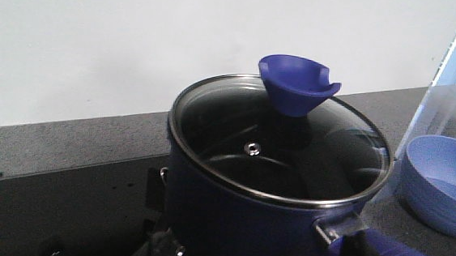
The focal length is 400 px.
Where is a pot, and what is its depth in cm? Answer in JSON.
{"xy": [267, 189], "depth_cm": 23.4}
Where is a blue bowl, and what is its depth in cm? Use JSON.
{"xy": [288, 75], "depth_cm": 28.6}
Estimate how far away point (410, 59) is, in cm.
77.8
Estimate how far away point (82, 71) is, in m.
0.467
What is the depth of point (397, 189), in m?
0.531
